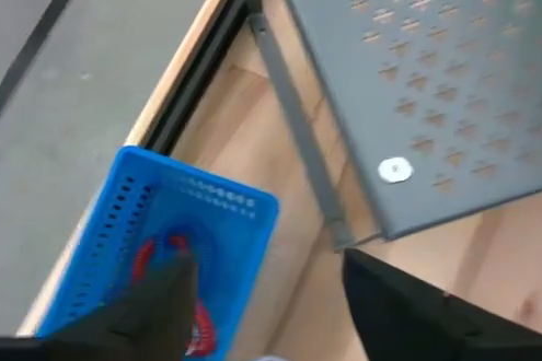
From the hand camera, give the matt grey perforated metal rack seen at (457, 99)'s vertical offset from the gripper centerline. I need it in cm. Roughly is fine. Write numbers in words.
Five centimetres up
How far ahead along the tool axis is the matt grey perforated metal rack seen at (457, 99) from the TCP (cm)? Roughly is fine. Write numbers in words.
Three centimetres
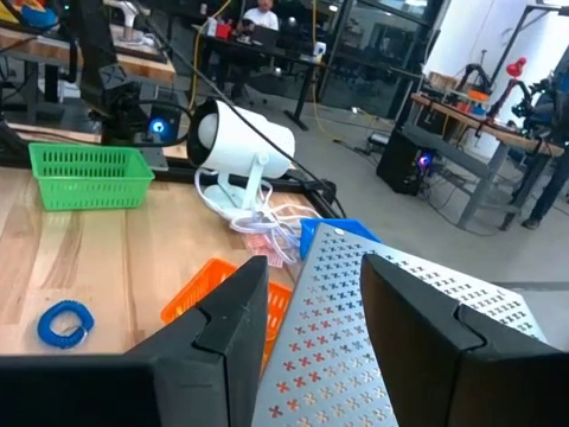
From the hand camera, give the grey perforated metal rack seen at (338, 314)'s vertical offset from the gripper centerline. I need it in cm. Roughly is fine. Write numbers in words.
Twelve centimetres down
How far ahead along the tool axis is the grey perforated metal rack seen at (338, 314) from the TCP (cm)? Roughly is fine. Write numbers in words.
Sixteen centimetres
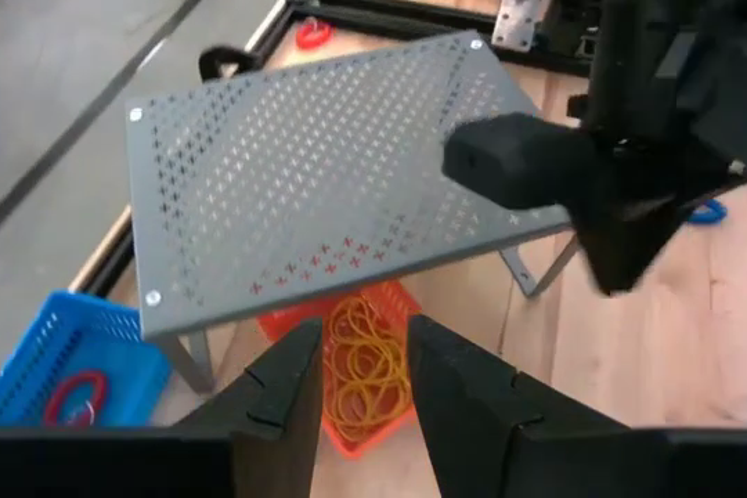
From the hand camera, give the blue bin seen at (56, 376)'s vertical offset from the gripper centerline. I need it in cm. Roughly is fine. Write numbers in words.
Seventeen centimetres down
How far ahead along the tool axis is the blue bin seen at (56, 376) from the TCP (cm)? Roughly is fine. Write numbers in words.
Twenty-two centimetres
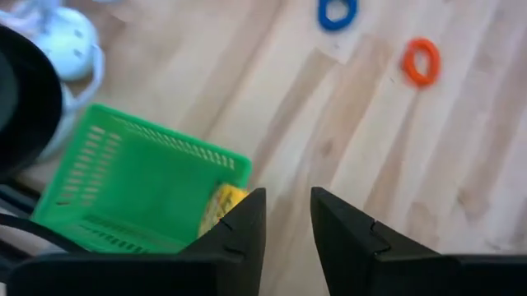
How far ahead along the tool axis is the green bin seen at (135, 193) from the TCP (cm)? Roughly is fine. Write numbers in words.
Fourteen centimetres
